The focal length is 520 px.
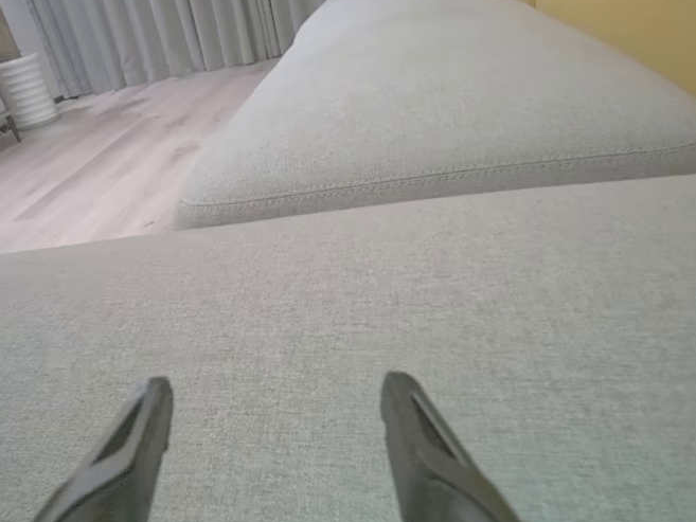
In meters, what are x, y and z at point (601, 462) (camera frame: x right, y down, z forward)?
(0.074, 0.059, 0.156)

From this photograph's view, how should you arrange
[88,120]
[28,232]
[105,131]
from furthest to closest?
[88,120], [105,131], [28,232]

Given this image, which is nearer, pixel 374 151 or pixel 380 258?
pixel 380 258

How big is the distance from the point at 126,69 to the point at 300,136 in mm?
3580

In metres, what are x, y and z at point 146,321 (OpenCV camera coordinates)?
(-0.100, 0.029, 0.249)

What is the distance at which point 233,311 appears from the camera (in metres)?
0.246

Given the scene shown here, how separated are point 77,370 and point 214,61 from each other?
146.36 inches

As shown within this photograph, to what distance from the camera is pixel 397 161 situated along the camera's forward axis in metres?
0.525

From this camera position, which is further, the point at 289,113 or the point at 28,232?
the point at 28,232

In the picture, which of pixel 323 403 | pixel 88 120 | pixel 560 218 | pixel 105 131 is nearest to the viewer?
pixel 323 403

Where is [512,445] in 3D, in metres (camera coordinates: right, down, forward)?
(0.051, 0.057, 0.163)

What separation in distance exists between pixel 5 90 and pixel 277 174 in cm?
292.9

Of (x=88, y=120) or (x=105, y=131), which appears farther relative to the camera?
(x=88, y=120)

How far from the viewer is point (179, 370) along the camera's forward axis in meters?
0.210

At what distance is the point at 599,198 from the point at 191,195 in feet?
1.276

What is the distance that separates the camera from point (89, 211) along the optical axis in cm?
158.9

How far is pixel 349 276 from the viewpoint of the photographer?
0.265m

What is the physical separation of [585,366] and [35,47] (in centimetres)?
410.1

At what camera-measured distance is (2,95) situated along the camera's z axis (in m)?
2.650

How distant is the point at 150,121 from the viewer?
2.561 metres

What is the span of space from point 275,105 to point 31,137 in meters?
2.661

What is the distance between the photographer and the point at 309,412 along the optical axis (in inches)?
7.12

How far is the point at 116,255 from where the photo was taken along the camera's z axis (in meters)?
0.345
